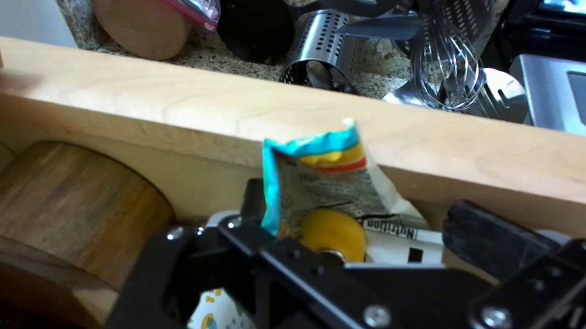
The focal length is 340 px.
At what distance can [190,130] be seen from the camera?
0.144m

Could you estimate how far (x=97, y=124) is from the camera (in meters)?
0.156

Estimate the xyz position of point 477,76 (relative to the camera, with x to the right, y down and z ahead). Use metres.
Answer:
(0.213, -0.104, 0.393)

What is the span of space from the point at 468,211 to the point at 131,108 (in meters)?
0.152

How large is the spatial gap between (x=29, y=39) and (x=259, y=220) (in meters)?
0.655

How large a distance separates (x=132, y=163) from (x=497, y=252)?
16.9 cm

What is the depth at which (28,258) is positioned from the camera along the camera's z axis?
14.1 centimetres

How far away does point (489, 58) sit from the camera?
0.570 m

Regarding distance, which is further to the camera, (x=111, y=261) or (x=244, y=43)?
(x=244, y=43)

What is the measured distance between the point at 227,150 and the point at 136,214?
0.235 ft

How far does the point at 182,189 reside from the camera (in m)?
0.188

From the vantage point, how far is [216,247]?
0.367ft

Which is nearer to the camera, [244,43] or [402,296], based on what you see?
[402,296]

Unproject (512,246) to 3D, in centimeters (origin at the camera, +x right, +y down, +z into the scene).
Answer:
(6.2, 2.3, 9.6)

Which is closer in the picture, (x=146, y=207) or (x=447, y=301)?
(x=447, y=301)

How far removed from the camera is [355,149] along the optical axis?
123mm

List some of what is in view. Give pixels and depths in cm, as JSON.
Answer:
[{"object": "yellow cap", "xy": [337, 231], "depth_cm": 15.2}, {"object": "bottom shelf", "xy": [204, 190], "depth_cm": 18.3}, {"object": "paper", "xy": [329, 187], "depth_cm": 14.4}]

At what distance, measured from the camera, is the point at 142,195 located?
7.25 inches
